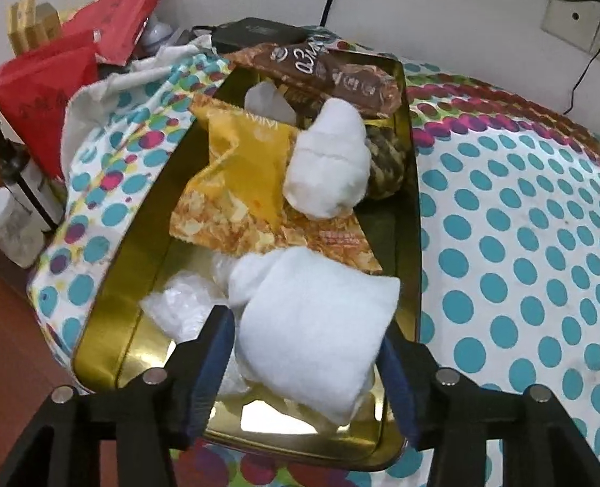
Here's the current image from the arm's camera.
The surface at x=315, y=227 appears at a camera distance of 19 centimetres.
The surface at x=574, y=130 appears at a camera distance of 33 centimetres.
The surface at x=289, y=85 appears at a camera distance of 20 centimetres.
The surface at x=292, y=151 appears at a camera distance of 19 centimetres.
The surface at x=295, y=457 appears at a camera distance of 11 centimetres.
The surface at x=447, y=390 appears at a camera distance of 7 centimetres.
